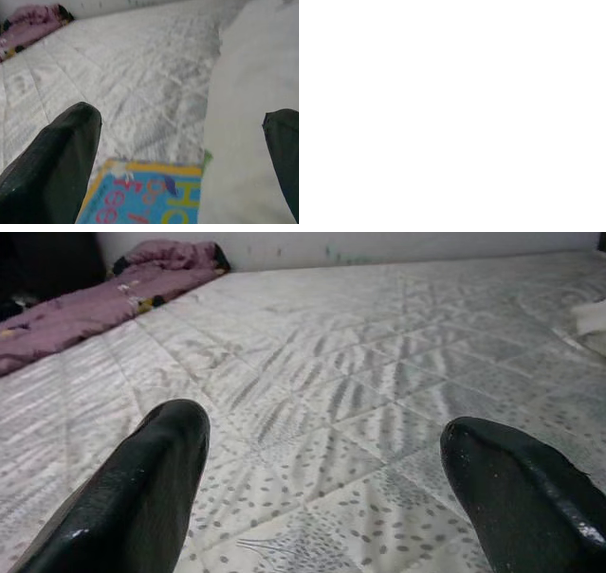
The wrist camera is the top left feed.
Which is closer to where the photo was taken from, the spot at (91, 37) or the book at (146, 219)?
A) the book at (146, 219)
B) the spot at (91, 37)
A

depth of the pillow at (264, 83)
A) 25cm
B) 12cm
A

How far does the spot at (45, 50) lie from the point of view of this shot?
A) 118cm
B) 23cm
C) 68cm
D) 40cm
A

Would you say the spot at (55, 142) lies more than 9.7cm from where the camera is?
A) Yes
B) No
B

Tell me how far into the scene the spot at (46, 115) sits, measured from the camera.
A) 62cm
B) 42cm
A

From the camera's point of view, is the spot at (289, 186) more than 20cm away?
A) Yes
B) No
B

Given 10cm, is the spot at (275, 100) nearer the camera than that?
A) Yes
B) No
B

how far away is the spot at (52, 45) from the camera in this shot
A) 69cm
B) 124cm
B

